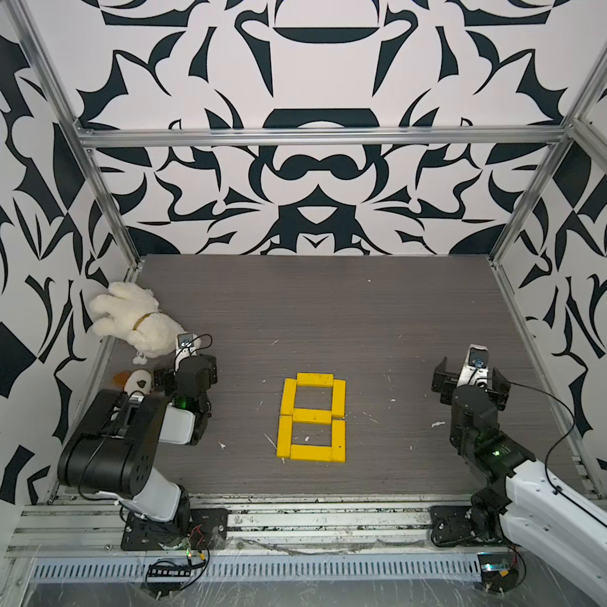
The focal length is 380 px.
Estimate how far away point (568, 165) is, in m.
0.971
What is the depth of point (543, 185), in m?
1.040
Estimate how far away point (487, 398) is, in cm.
63.4
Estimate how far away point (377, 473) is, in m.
0.826
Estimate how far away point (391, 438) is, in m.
0.876
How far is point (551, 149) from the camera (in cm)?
97.1
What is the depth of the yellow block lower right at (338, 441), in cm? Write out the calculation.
Edge pixels: (338, 420), (338, 462)
Real size: about 9.0 cm
Size in pixels = 462 - 420 = 42 px
Distance = focal length * real size / size in pixels = 380 * 9.0 / 42 = 81.4 cm
